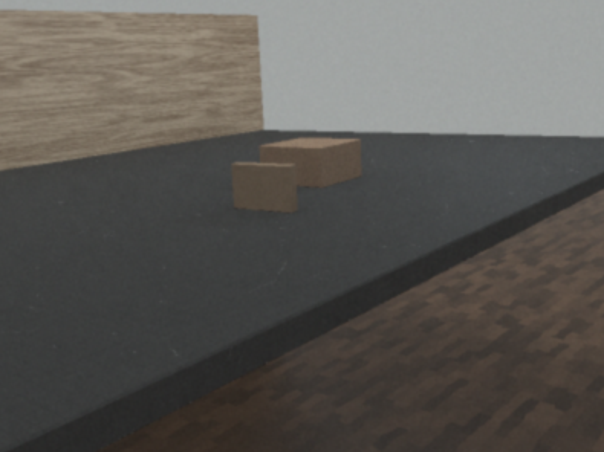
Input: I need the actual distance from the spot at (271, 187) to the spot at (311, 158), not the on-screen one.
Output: 19 cm.
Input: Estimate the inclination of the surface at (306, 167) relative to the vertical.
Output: 0°.
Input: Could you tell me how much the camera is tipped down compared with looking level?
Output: 13°.
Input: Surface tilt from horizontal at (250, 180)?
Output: 90°.
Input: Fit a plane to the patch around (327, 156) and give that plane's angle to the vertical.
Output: 0°.
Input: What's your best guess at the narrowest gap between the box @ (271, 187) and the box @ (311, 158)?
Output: 17 cm.
